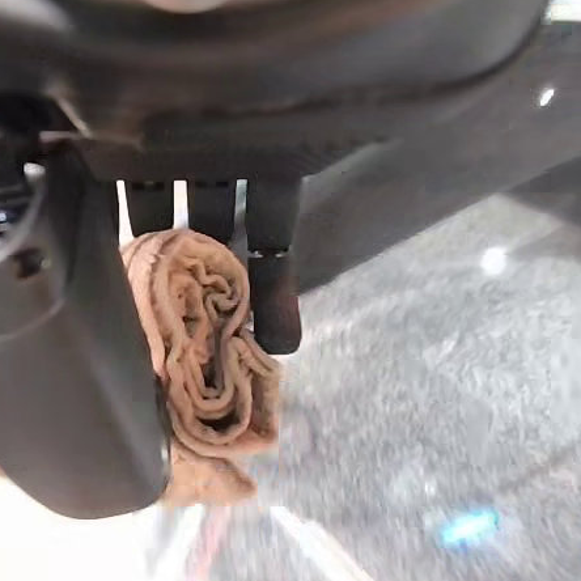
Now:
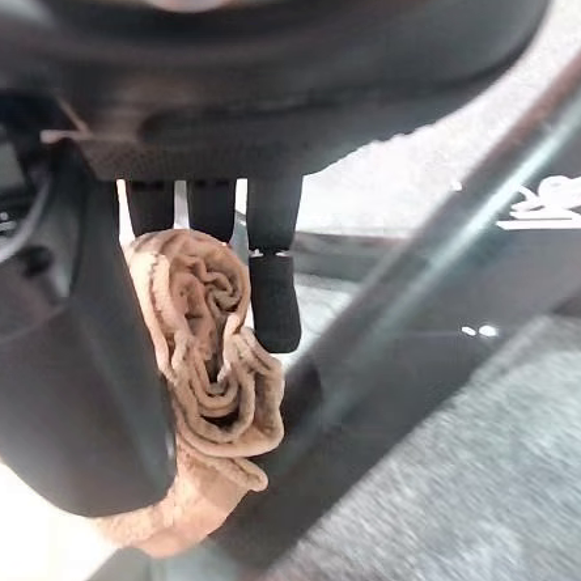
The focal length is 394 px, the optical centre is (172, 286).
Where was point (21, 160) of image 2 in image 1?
on the gripper
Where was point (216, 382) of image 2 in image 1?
moved
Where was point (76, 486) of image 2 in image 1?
on the gripper
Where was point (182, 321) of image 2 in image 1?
moved
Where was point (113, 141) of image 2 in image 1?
on the gripper
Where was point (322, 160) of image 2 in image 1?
on the gripper
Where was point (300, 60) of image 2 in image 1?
on the gripper
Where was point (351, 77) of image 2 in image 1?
on the gripper
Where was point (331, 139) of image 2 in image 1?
on the gripper
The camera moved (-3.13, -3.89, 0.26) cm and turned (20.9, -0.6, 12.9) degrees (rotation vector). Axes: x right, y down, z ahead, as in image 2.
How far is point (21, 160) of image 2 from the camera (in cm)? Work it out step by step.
Match in image 1: it moves with the camera, so can't triangulate
Depth ≈ 5.4 cm
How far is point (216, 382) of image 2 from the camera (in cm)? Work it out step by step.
Match in image 1: it moved, so can't triangulate
Depth ≈ 10.5 cm
